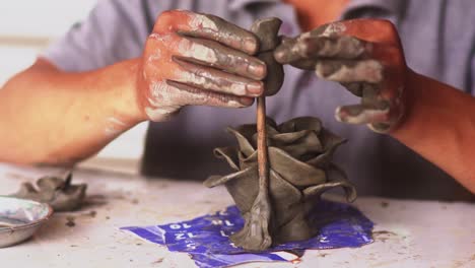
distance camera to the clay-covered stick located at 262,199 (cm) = 122
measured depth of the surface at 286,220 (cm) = 124
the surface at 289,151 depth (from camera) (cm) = 122
